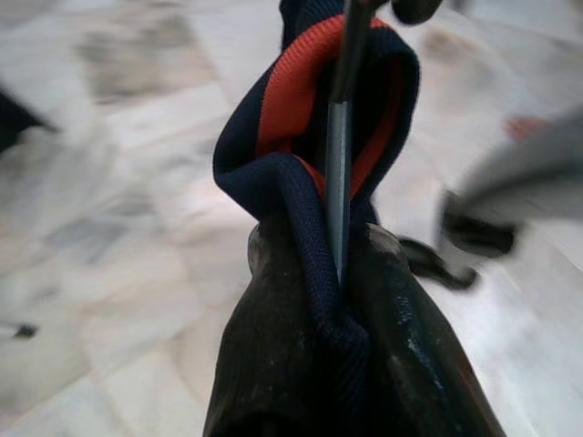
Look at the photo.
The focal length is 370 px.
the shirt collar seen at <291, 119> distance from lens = 3.2 in.
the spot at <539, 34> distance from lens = 35.5 in.
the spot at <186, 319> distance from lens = 30.8 in.
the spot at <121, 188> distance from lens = 33.8 in.
